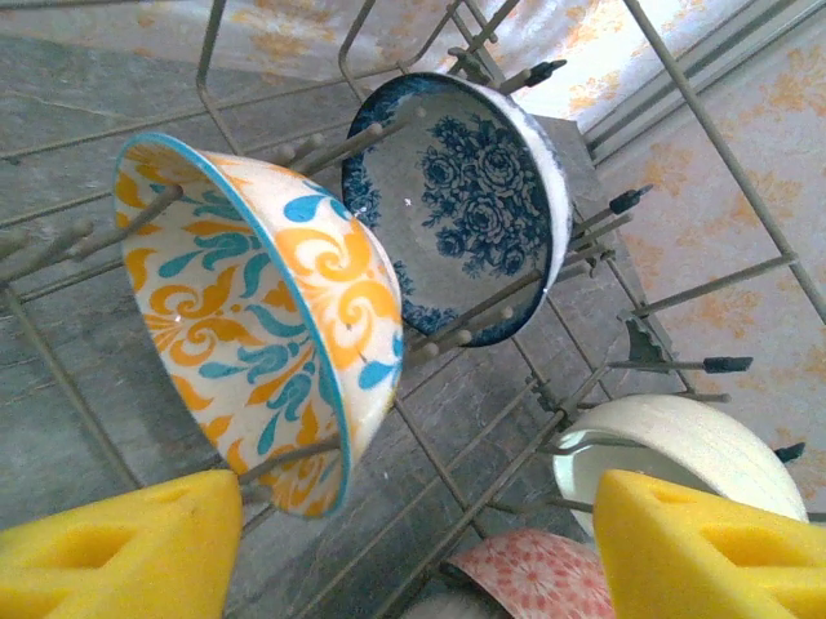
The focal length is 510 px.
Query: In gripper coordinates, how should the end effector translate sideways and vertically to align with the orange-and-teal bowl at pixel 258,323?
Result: The gripper should go 2.6 inches to the left and 0.9 inches down.
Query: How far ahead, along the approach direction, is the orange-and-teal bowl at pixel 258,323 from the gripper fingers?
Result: The orange-and-teal bowl at pixel 258,323: 4.4 inches.
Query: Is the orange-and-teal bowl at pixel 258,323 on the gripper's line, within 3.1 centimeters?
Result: No.
